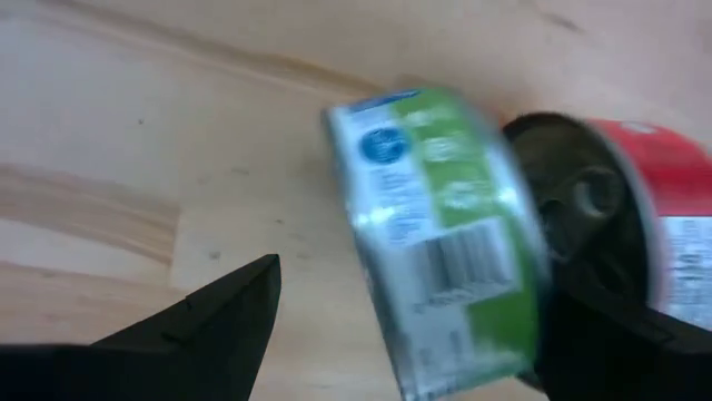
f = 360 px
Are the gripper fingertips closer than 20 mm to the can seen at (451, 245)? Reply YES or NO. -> NO
